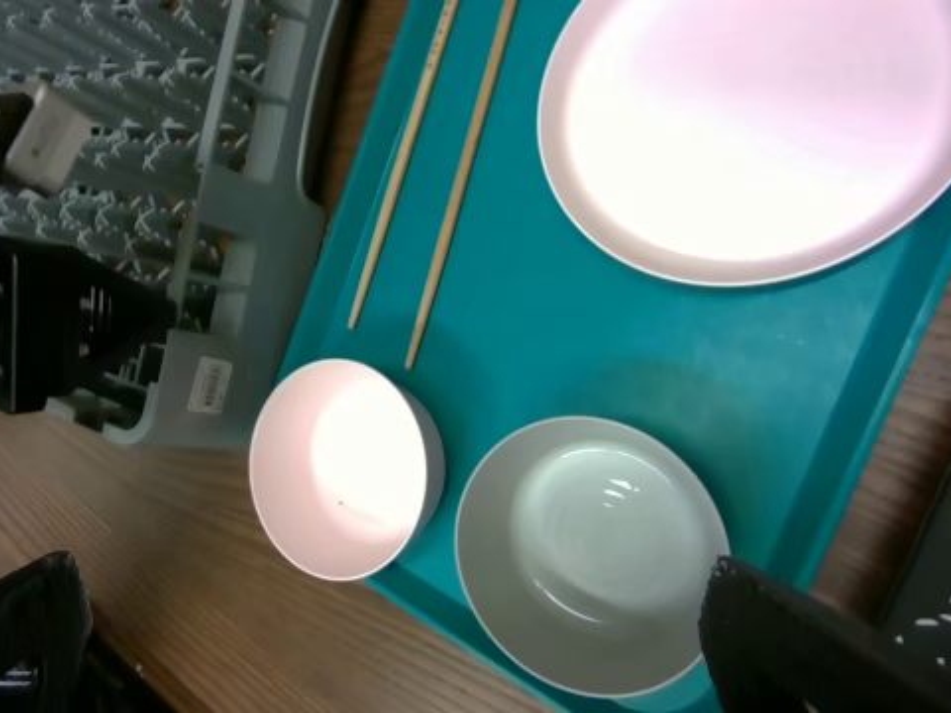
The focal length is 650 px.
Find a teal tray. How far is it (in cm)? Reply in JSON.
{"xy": [755, 375], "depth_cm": 29.6}
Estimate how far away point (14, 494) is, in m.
0.591
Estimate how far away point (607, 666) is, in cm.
28.5
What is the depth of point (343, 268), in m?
0.419
